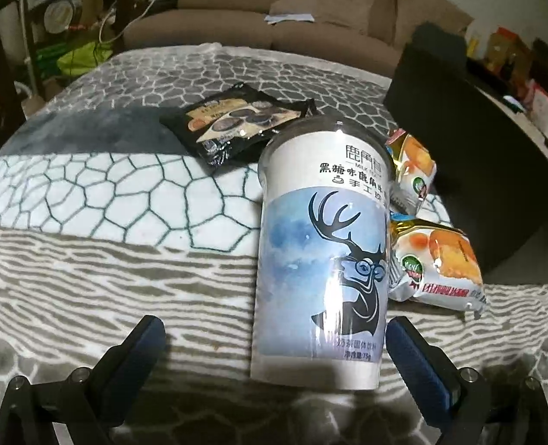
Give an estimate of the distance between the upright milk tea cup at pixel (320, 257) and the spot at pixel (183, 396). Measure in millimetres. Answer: Roughly 94 mm in a straight line.
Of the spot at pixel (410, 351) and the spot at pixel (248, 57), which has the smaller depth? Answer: The spot at pixel (410, 351) is the nearer one.
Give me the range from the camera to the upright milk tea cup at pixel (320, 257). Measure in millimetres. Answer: Roughly 98 mm from the viewpoint.
